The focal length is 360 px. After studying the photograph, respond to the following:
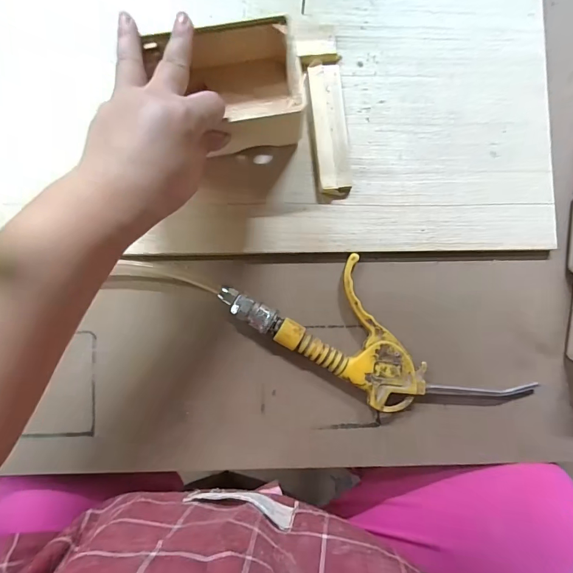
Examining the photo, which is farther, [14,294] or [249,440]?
[249,440]

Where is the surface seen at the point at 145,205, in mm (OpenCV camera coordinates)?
(-80, -46, 204)

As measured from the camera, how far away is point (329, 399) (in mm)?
302

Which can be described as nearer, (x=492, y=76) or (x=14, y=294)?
(x=14, y=294)

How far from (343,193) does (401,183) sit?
5.0 centimetres

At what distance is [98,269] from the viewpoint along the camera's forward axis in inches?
7.80

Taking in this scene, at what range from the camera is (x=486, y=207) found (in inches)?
12.06

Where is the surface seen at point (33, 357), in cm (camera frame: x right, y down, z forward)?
(-12.9, 3.6, 18.5)

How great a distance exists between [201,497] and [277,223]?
7.95 inches

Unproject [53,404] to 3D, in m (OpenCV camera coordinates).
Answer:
(-0.188, 0.095, 0.292)

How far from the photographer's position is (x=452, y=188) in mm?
307

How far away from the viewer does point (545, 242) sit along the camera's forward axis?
1.003ft

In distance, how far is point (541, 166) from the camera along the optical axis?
0.31 metres

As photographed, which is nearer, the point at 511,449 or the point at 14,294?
the point at 14,294

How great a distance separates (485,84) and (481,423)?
28.9 centimetres

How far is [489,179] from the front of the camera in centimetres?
30.8

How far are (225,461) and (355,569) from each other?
0.489ft

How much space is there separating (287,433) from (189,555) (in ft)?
0.53

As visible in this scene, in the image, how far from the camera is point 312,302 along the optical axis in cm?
30.7

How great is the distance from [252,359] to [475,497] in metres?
0.21

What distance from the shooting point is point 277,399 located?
30.2cm
